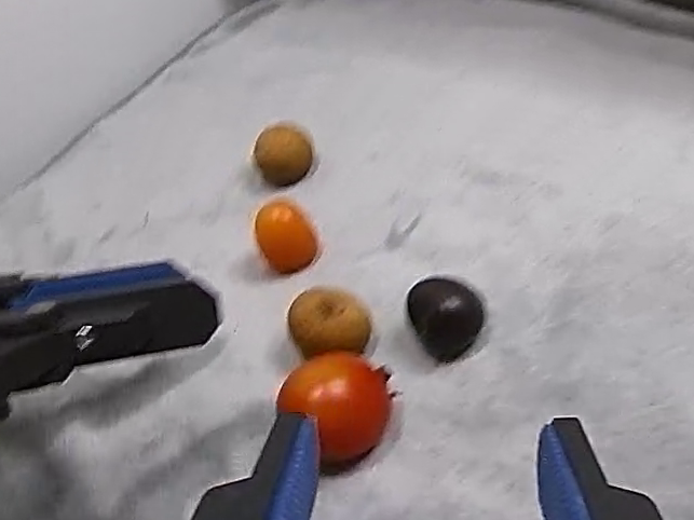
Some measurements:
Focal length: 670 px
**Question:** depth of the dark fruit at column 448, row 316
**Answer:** 200 millimetres

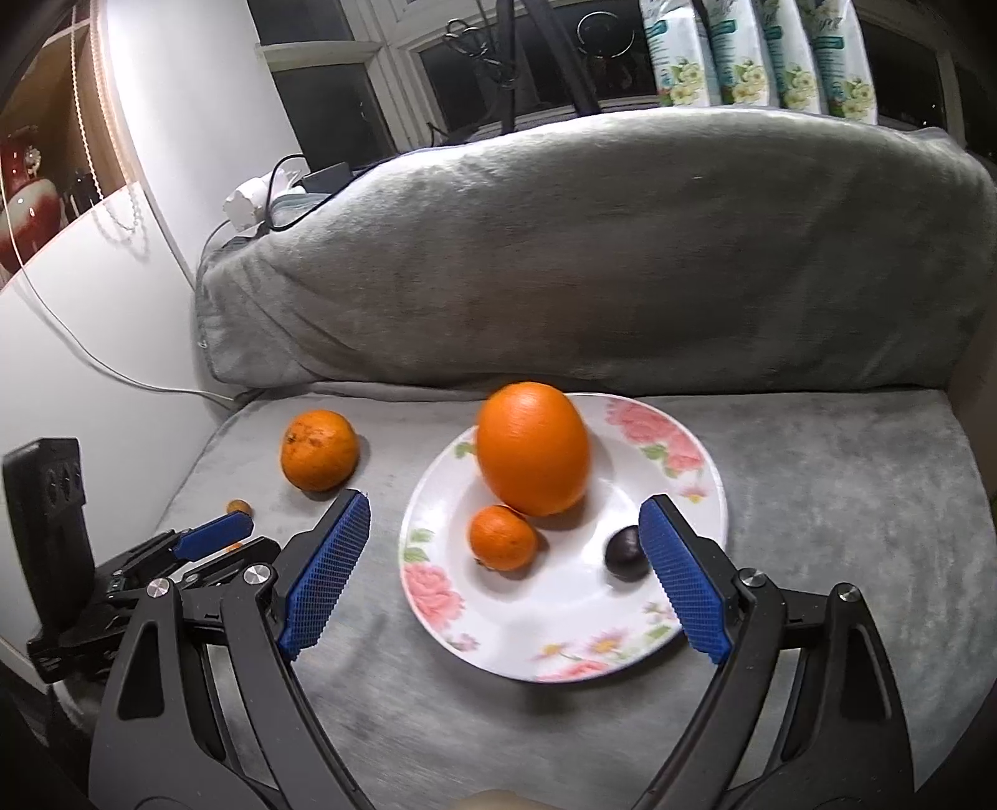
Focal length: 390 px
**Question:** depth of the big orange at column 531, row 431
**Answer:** 194 millimetres

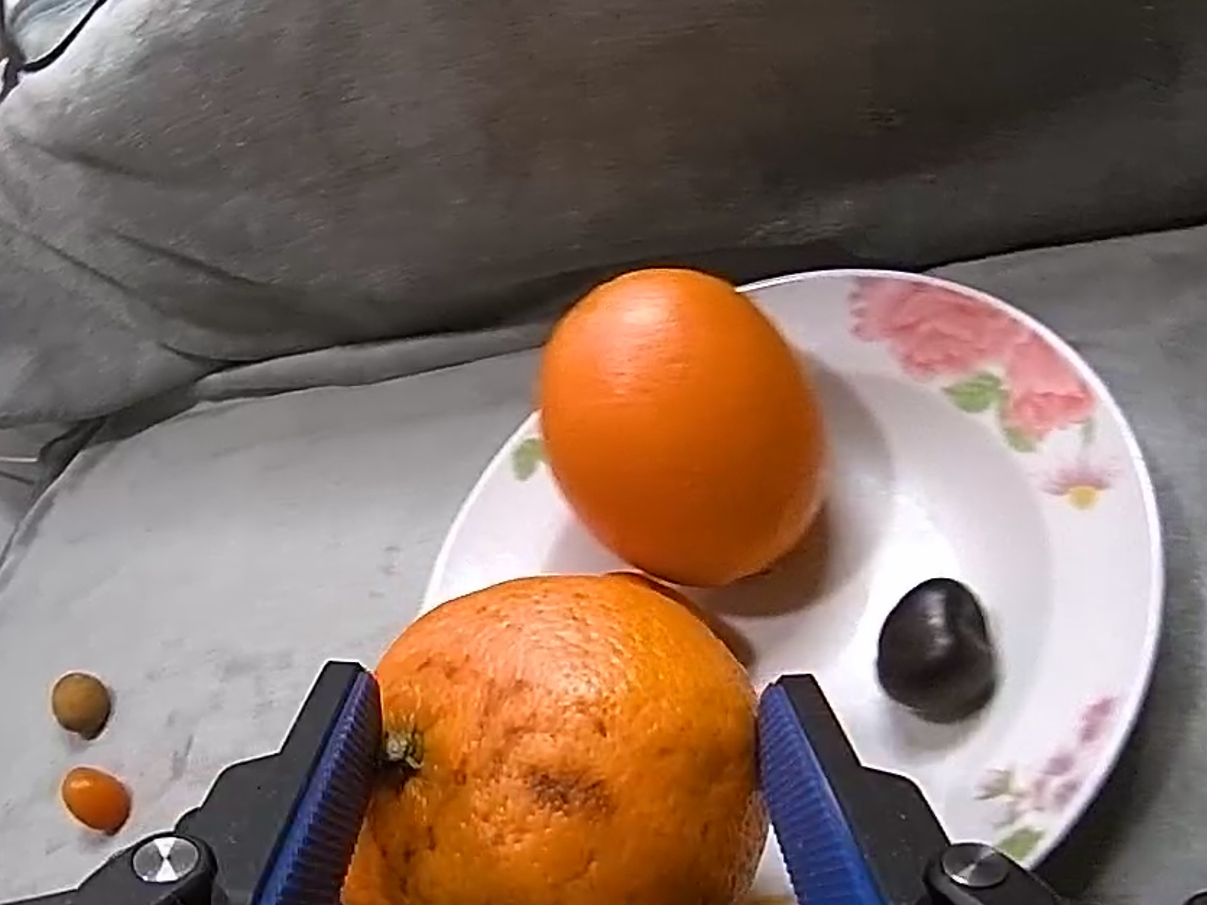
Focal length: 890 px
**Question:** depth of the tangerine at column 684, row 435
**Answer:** 184 millimetres

